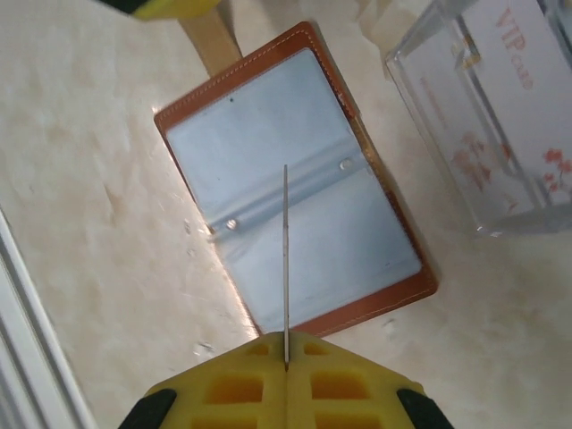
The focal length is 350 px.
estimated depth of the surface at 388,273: 18.1 cm
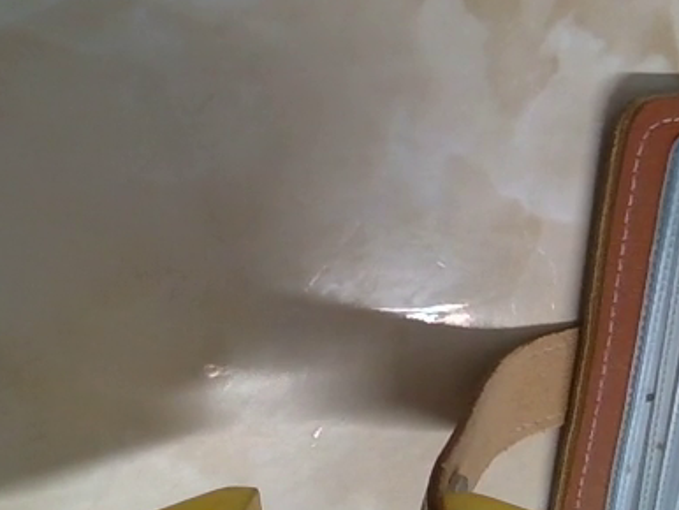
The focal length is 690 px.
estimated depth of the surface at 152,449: 10.4 cm
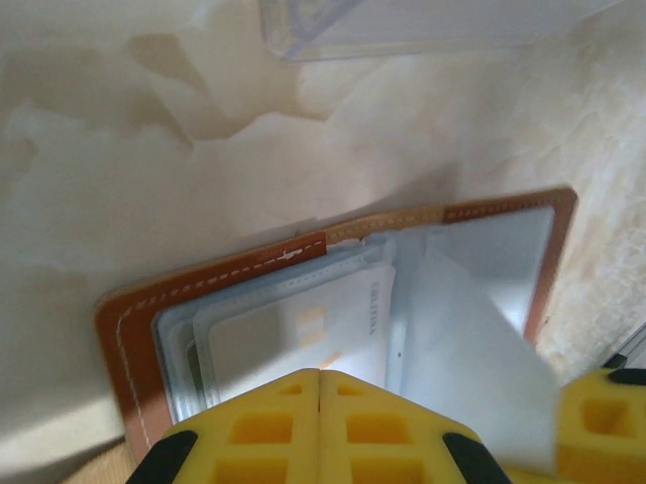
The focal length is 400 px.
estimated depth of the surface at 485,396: 10.2 cm
